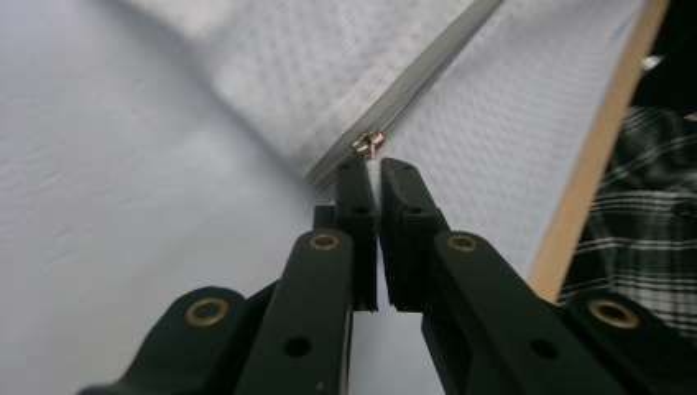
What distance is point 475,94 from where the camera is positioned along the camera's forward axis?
0.18 meters

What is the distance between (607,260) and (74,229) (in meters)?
0.29

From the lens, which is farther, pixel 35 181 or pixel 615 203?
pixel 615 203

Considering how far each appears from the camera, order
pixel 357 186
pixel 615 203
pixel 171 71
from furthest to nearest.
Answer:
pixel 615 203 → pixel 171 71 → pixel 357 186

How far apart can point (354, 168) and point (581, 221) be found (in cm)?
13.4

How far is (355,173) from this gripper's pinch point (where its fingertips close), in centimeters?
0.4

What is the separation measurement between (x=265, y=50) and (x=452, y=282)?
0.12 meters

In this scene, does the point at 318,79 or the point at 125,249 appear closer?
the point at 125,249

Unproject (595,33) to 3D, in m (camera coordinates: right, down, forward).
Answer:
(0.163, -0.108, 0.233)

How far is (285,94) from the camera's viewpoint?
142 millimetres

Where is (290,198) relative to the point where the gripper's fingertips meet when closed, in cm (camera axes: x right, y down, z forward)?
(-2.6, 0.5, 2.2)

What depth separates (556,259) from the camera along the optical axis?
0.17 meters

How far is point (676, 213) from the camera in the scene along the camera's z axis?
9.70 inches

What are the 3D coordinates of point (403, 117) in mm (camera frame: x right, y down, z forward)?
(24, -35, 158)

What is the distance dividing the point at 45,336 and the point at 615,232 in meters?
0.30

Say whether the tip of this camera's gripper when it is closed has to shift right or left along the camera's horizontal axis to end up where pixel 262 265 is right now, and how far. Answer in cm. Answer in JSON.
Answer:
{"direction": "left", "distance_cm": 3.4}

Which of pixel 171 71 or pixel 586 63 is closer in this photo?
pixel 171 71

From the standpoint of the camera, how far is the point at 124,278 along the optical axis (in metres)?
0.11

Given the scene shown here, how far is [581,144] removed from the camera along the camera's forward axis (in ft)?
0.65

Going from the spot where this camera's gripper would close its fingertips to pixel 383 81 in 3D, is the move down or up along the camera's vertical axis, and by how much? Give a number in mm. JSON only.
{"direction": "up", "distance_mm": 45}

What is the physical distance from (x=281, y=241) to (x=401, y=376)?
0.214 ft

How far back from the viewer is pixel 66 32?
122 millimetres

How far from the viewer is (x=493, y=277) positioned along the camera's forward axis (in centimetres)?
6.5

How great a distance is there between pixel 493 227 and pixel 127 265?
0.14 metres

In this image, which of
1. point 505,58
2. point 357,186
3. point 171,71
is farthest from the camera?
point 505,58

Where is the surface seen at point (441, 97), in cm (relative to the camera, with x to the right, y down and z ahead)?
(4.4, -4.8, 17.0)

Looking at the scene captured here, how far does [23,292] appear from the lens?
0.10m
